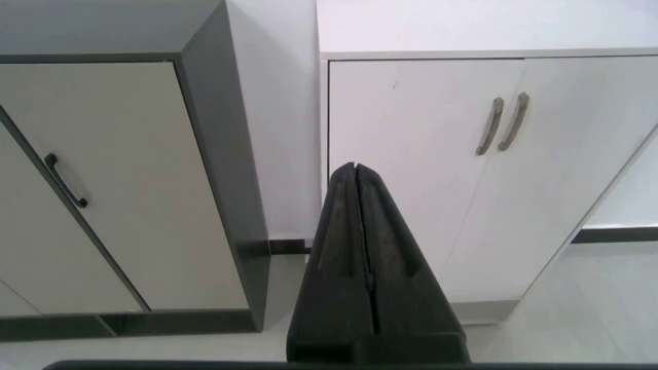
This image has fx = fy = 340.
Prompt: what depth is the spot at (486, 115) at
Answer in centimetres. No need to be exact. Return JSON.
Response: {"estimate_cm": 48}

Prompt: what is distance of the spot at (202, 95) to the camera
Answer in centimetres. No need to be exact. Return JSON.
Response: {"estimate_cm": 49}

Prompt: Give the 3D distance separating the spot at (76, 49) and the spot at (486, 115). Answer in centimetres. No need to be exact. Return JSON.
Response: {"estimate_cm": 55}

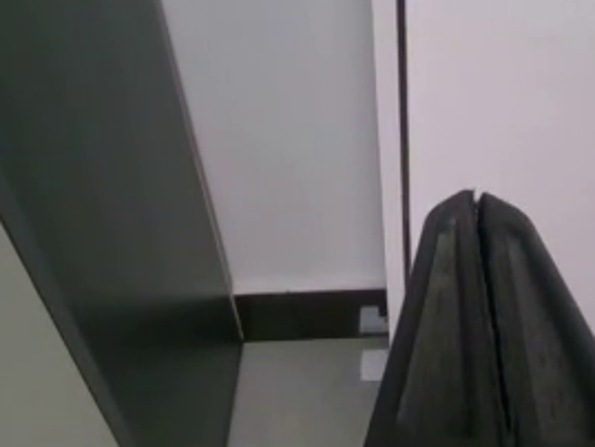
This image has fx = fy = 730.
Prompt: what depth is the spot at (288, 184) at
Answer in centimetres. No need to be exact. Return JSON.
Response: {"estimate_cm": 69}

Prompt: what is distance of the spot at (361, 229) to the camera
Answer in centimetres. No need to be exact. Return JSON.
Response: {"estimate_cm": 72}

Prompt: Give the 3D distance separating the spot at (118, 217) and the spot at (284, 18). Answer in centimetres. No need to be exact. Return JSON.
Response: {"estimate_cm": 21}

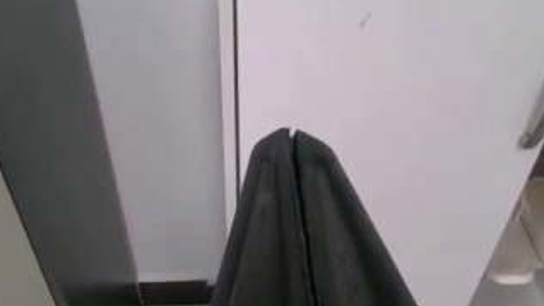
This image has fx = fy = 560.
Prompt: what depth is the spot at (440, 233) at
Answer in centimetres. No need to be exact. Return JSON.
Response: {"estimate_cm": 53}

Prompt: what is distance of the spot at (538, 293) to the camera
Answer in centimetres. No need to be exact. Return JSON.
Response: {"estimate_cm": 90}

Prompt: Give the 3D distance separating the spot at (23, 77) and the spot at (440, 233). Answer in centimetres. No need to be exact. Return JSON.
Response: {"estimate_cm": 40}

